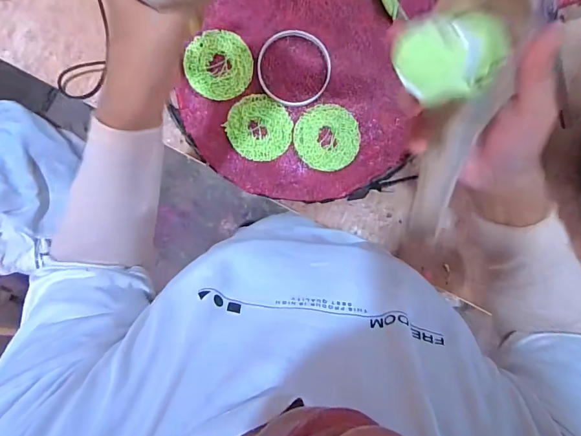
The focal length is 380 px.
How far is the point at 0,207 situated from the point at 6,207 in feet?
0.046

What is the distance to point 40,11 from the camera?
1.520ft

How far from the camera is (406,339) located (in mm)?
272

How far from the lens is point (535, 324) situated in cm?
34.2

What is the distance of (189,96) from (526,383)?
0.435 metres

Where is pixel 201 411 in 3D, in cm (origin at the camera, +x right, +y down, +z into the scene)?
(-5.2, 11.3, 22.6)

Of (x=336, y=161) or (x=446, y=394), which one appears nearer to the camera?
(x=446, y=394)

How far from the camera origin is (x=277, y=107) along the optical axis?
472 millimetres

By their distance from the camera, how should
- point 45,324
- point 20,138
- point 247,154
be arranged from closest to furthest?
point 45,324
point 247,154
point 20,138

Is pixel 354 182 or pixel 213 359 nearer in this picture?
pixel 213 359

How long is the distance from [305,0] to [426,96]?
0.362m

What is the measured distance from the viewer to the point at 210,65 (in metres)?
0.465

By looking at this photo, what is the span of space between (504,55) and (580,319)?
24.0 centimetres

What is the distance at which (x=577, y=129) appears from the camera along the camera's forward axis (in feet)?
1.638

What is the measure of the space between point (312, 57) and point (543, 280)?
1.152 ft

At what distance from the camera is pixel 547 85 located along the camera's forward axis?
22.9cm

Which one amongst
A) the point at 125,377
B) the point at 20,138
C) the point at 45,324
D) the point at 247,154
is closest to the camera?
the point at 125,377

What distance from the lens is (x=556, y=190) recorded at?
1.683 ft

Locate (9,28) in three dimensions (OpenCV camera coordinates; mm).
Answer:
(-338, -227, 461)

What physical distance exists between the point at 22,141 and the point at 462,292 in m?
1.146

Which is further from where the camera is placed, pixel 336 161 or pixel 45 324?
pixel 336 161

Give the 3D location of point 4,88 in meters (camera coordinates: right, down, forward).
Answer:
(-0.895, -0.404, 1.204)

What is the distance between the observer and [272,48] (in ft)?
1.540
